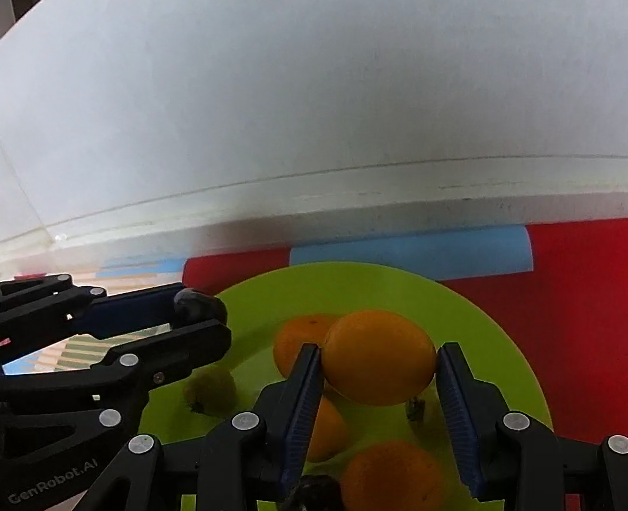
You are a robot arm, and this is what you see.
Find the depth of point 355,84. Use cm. From the lens, point 355,84 is about 18.3 centimetres away.
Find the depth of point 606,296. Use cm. From the lens, point 606,296 is about 16.2 centimetres away.
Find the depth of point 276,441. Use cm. From the lens, point 276,441 is about 7.5 centimetres away.
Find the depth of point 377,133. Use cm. From the lens, point 377,133 is about 20.2 centimetres away.
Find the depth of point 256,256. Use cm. From the lens, point 256,256 is about 25.0 centimetres away.
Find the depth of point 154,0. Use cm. From the lens, point 154,0 is about 15.6 centimetres away.
